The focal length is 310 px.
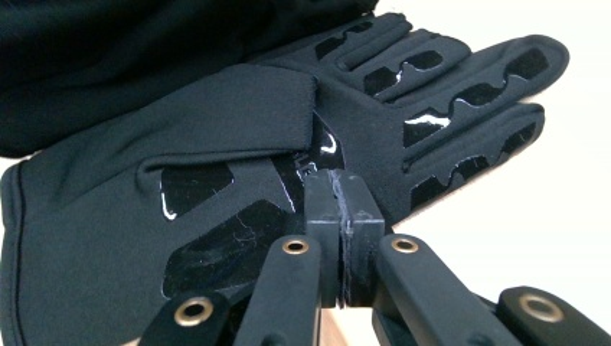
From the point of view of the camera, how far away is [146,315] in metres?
0.12

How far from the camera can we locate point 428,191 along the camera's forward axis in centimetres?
13.2

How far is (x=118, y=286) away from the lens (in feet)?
0.41

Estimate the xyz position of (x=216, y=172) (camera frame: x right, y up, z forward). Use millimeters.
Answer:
(-42, 0, 150)

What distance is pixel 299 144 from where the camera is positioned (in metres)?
0.14

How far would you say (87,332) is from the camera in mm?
117

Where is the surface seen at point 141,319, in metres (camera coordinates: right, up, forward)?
(-0.061, -0.055, 0.116)

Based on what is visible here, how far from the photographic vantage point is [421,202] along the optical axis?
0.13m

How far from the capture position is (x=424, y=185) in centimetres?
13.3

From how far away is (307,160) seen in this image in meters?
0.14

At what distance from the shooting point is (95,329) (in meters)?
0.12
